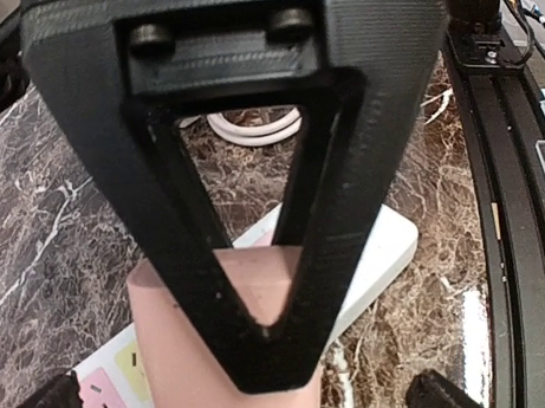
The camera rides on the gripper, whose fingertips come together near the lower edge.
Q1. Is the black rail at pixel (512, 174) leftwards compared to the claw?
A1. no

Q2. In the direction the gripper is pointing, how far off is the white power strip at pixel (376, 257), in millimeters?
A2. 110 mm

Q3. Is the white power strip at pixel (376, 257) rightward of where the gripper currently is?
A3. yes

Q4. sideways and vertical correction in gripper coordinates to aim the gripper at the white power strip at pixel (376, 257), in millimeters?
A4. right: 69 mm, down: 31 mm

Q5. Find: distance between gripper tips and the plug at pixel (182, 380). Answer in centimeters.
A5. 2.2 cm

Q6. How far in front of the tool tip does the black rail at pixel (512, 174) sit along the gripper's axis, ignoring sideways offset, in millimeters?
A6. 168 mm

